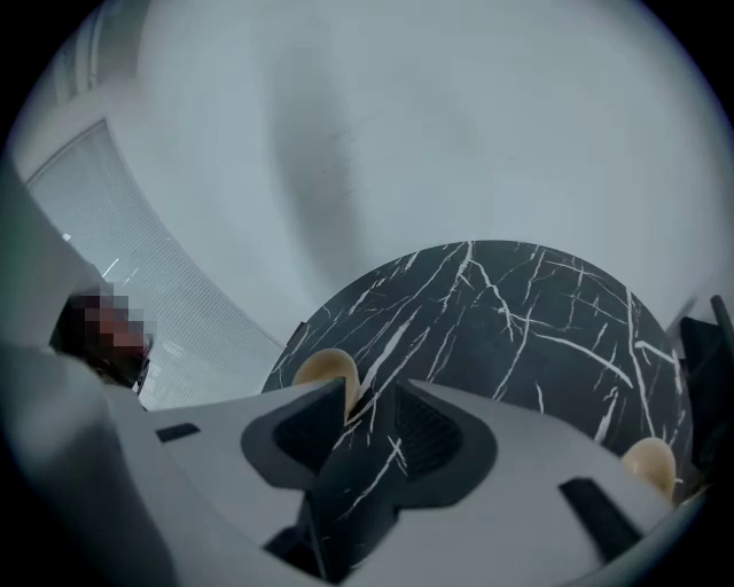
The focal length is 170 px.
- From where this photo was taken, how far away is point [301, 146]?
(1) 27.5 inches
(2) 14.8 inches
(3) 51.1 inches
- 2
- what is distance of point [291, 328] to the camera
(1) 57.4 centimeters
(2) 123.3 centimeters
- 2
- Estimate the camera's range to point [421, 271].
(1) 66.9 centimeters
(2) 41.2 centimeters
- 2
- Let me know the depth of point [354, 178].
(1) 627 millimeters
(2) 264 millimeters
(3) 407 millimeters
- 3
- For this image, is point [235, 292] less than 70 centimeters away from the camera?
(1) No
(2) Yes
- 1
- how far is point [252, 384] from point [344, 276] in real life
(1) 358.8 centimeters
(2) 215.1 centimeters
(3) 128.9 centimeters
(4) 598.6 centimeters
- 3
